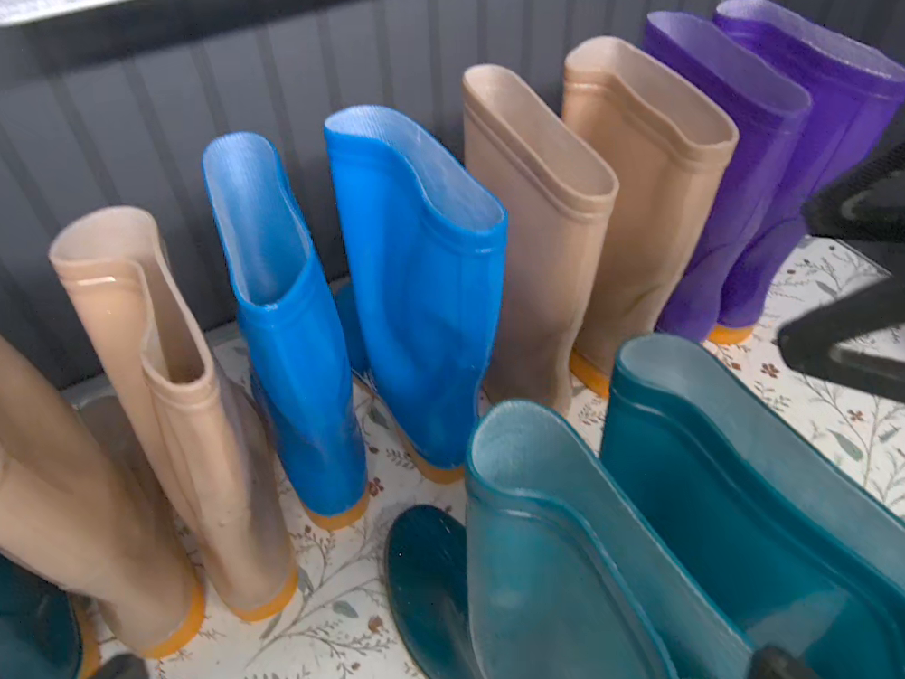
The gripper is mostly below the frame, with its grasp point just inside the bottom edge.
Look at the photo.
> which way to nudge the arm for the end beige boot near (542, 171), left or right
right
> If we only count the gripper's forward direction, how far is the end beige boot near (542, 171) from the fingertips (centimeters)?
31.1
